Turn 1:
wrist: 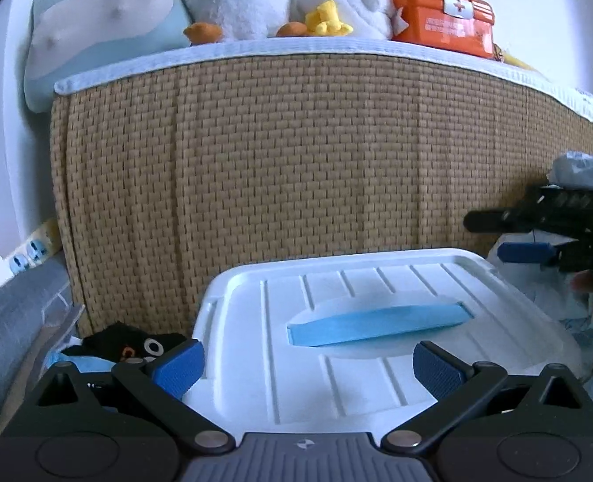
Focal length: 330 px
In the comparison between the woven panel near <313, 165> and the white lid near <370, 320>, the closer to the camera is the white lid.
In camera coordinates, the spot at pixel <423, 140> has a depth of 0.433 m.
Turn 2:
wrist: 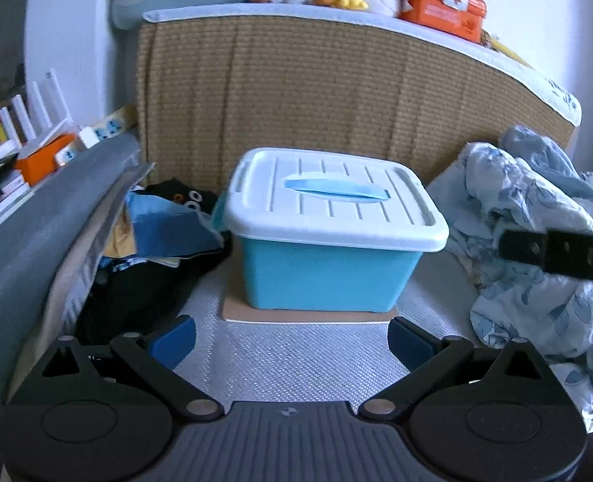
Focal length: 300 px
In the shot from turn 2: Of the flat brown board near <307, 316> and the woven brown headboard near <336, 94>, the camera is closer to the flat brown board.
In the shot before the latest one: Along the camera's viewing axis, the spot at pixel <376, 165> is 0.431 m out.
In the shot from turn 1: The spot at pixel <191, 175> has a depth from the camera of 0.400 m.
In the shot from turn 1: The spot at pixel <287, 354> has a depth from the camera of 0.187 m.
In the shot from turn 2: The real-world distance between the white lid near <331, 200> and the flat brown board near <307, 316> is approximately 0.161 m.
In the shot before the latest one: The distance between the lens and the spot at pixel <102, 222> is 0.395 m.
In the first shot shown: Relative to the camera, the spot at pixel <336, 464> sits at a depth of 0.049 m.
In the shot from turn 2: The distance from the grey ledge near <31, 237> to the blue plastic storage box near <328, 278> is 0.370 m.
